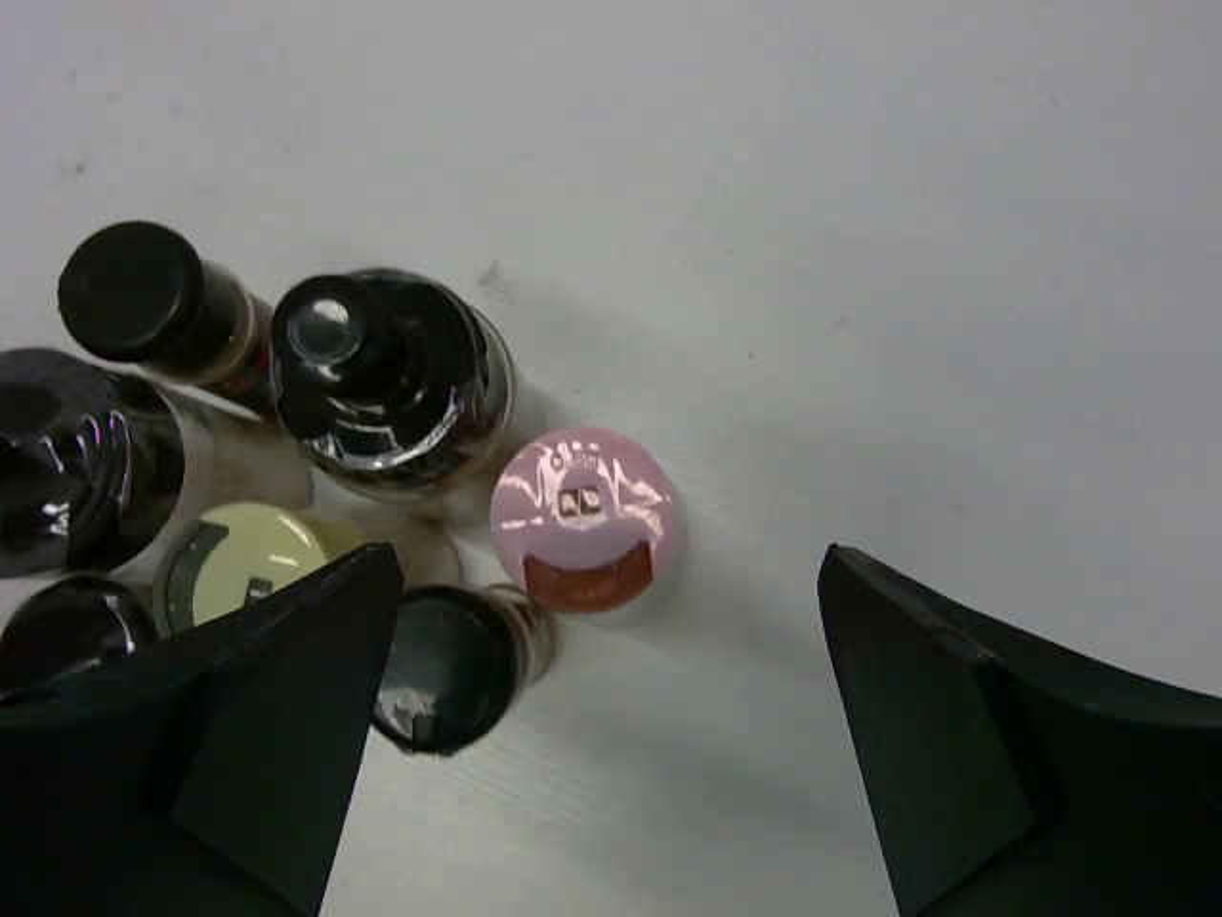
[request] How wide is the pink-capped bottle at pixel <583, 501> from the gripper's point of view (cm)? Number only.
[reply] 4.7
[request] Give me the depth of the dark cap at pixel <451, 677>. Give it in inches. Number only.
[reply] 7.1
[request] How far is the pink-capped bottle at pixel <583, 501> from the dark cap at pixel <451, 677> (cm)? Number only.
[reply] 5.3
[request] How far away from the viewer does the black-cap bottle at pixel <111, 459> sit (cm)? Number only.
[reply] 19.1
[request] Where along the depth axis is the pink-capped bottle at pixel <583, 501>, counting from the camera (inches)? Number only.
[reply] 7.3
